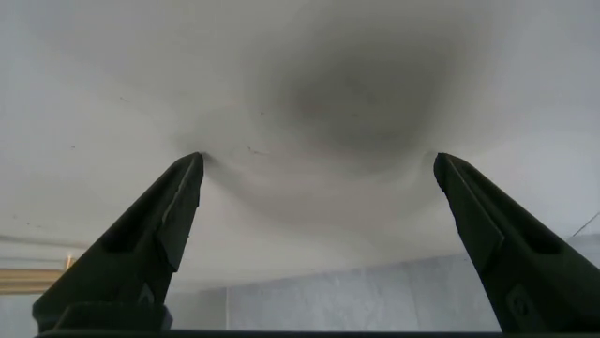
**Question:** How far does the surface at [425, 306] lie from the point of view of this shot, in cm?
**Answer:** 62.3 cm.

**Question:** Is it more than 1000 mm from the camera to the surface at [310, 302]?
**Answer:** No.

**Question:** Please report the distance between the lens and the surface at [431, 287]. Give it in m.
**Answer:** 0.620 m.

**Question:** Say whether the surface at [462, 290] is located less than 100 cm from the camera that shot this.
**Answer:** Yes.

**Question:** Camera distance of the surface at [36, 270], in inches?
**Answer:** 11.6 in.

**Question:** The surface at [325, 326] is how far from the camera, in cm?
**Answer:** 72.4 cm.

